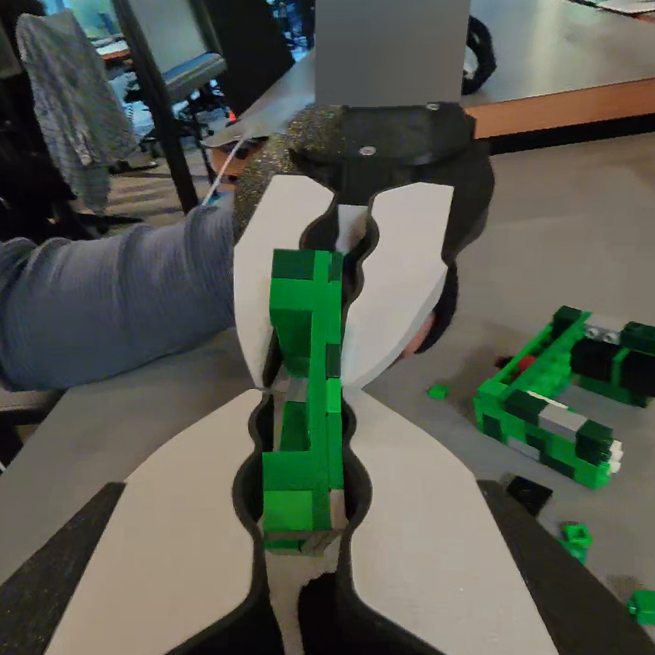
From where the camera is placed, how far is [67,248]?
0.349 m

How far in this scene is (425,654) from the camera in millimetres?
58

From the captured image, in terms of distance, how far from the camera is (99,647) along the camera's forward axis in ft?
0.189

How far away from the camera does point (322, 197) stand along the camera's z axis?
0.194 meters

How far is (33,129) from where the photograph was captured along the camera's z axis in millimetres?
2272

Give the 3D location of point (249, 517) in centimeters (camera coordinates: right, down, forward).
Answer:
(-1.5, 3.6, 9.0)

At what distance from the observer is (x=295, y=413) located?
12.4 centimetres

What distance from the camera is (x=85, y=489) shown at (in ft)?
0.829

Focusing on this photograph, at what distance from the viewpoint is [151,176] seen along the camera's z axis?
385.7 cm

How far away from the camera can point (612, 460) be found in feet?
0.656

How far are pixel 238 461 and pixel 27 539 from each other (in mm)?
202

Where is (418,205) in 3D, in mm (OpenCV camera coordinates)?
(31, -39, 188)

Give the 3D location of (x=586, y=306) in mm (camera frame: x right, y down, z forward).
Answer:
(159, -8, 330)
